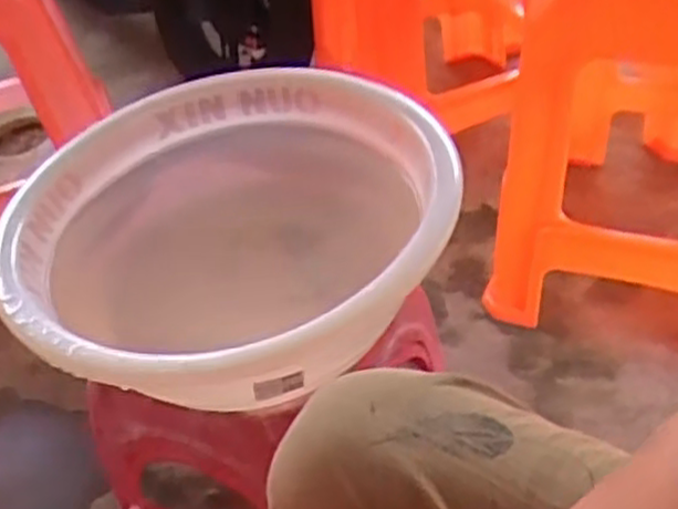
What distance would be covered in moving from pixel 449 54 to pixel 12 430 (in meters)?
0.933

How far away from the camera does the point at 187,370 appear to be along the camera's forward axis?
0.563m

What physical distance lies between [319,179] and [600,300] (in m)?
0.488

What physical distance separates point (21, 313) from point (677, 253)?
701 millimetres

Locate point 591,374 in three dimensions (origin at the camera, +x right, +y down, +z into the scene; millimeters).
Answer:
(321, 153, 1045)

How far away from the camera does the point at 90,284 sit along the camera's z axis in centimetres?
77.2

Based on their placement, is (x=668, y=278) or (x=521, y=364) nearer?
(x=668, y=278)

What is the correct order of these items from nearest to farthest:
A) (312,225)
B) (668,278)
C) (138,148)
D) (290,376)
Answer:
(290,376)
(312,225)
(138,148)
(668,278)

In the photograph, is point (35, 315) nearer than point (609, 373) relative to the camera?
Yes

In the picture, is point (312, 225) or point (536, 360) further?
point (536, 360)

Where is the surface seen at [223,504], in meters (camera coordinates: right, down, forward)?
(-0.143, 0.309, 1.032)

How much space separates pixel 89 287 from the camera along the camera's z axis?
0.775 metres

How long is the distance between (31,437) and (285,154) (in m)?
0.564

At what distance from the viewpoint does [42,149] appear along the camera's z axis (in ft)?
6.437

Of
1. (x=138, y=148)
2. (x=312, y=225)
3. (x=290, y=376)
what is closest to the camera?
(x=290, y=376)

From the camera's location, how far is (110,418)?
0.831 meters

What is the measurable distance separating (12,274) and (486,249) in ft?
2.331

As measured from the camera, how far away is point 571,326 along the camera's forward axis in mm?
1130

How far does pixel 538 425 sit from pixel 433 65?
105.1 cm

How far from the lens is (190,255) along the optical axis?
77.1 cm

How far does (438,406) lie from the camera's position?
460 millimetres

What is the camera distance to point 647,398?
1.006 m

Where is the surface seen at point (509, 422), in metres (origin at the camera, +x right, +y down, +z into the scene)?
(0.093, 0.092, 0.452)
